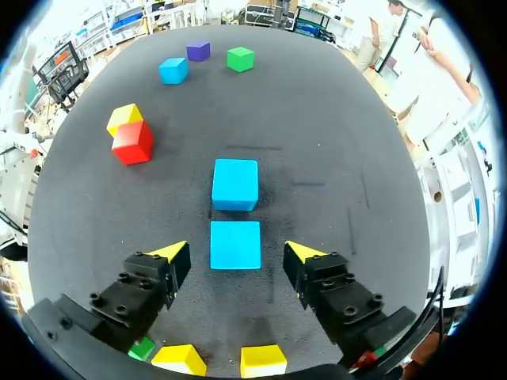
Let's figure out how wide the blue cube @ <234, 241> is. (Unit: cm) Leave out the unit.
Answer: 3
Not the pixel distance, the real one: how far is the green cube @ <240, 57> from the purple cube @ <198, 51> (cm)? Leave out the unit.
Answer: 8
